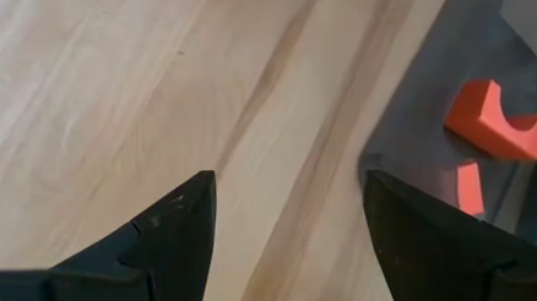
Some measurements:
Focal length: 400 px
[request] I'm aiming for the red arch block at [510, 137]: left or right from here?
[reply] right
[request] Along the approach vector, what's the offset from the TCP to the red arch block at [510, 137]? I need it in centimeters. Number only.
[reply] 12.8
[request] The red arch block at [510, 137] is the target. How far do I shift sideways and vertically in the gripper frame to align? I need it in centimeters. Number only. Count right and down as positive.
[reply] (14.8, 3.4)
